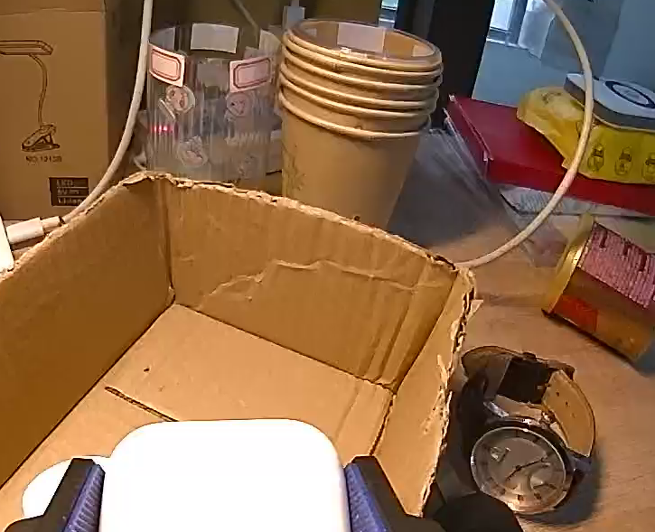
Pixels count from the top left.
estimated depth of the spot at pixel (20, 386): 15.8 cm
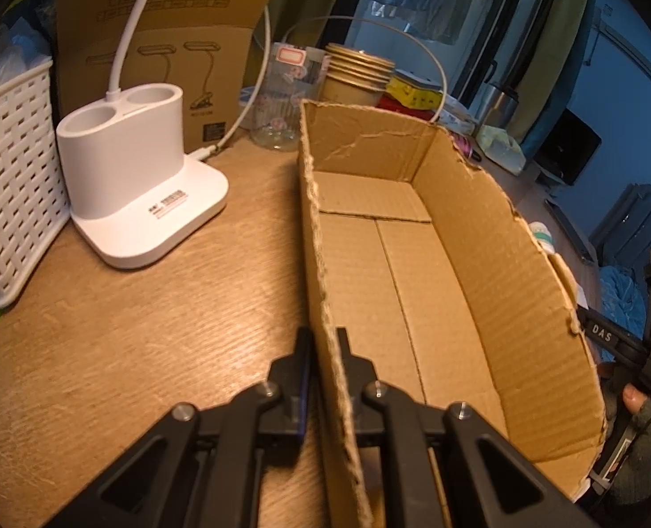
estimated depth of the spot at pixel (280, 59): 17.7 cm
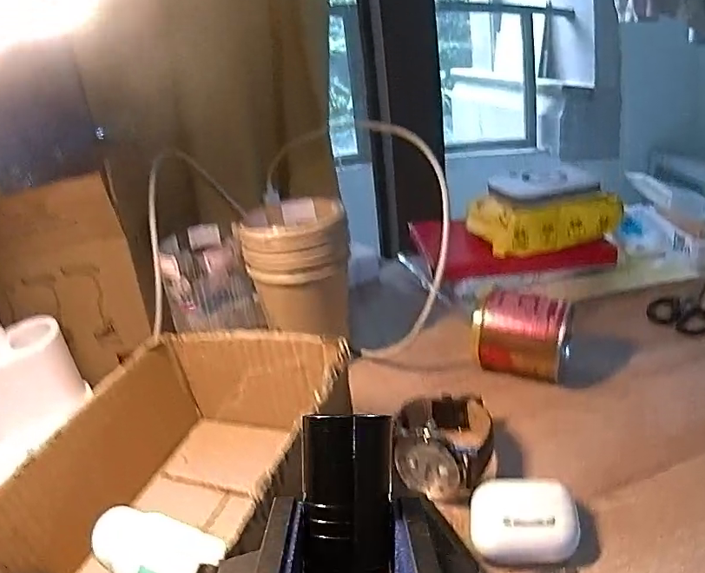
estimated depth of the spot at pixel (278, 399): 31.2 cm
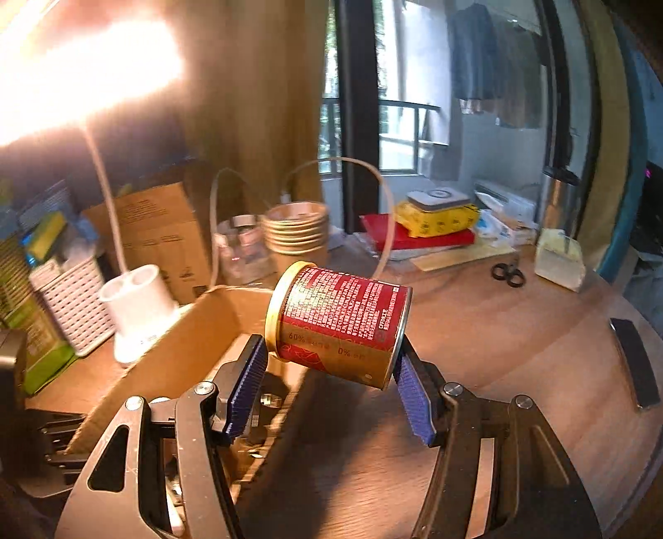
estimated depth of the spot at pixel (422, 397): 7.4 cm
